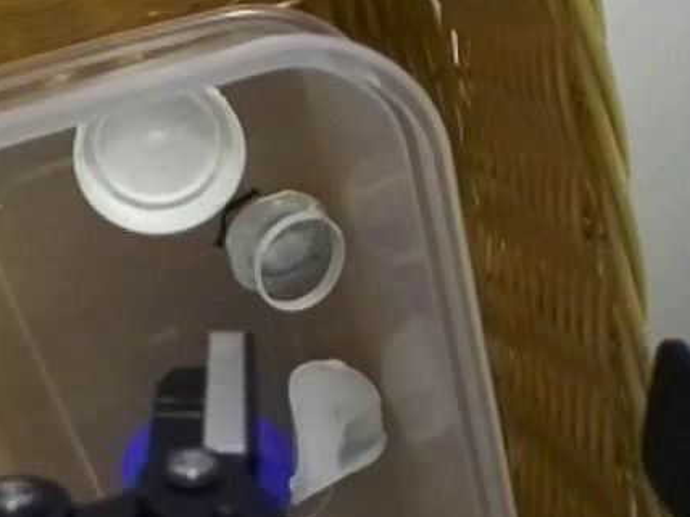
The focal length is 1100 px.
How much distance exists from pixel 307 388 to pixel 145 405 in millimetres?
37

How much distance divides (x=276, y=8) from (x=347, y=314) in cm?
7.2

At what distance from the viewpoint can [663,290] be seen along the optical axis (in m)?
0.31

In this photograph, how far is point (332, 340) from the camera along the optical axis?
0.25 metres

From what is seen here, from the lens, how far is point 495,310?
286mm

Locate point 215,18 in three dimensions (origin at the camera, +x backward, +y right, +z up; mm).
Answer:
(-238, -28, 51)

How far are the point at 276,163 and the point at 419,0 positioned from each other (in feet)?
0.18

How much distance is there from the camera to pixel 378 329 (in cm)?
24.7

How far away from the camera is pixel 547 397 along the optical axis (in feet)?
0.91

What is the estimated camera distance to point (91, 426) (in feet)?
0.81

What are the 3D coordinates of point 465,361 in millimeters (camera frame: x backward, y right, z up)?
(-200, 21, -19)

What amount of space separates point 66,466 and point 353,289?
79 millimetres

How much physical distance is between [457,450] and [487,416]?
2.1cm

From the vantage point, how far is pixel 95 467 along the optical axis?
9.94 inches

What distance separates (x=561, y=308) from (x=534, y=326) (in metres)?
0.02

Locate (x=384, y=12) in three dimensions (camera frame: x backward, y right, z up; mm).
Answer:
(-264, 8, 57)

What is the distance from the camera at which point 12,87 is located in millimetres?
208

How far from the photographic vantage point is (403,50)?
268mm
